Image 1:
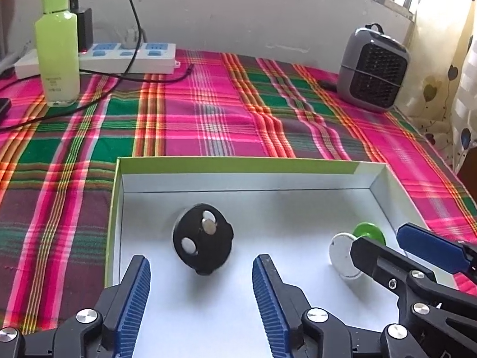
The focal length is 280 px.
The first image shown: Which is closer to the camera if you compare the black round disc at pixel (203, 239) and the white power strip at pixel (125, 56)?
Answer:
the black round disc
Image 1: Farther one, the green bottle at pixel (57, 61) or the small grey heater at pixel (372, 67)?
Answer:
the small grey heater
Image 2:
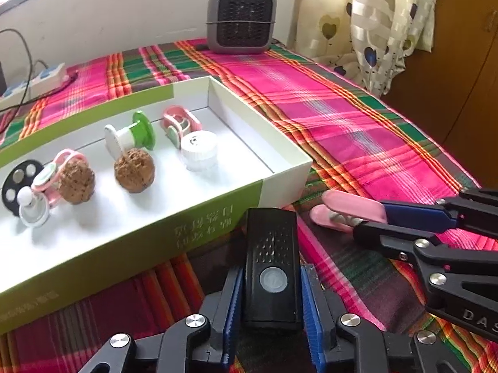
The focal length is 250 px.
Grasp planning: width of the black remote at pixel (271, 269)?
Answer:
approx. 2.5 centimeters
